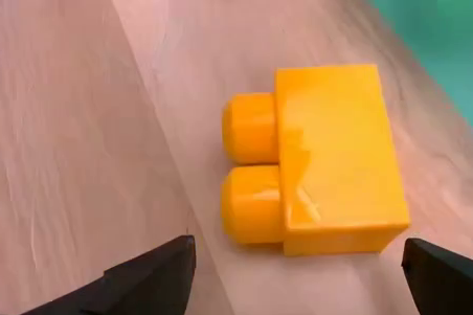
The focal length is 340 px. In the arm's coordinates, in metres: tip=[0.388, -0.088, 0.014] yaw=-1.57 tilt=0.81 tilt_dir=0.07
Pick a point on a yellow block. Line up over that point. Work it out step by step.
Yellow block: at (317, 157)
Going straight down, the gripper lands at: (304, 246)
Error right in the picture ≈ 0.005 m
Error up in the picture ≈ 0.028 m
Picture right, in the arm's axes = (cos(yaw), sin(yaw)) = (cos(-1.57), sin(-1.57)) = (0.001, -1.000)
Picture up, in the arm's axes = (-sin(yaw), cos(yaw)) = (1.000, 0.001)
Move = error right · picture right + error up · picture up = 0.005 · (0.001, -1.000) + 0.028 · (1.000, 0.001) = (0.028, -0.005) m
Target = tip + move = (0.388, -0.088) + (0.028, -0.005) = (0.416, -0.093) m
Length of the move = √(0.028² + (-0.005)²) = 0.028 m
Lined up before moving (within 0.02 m)? 0.028 ≥ 0.02, so no
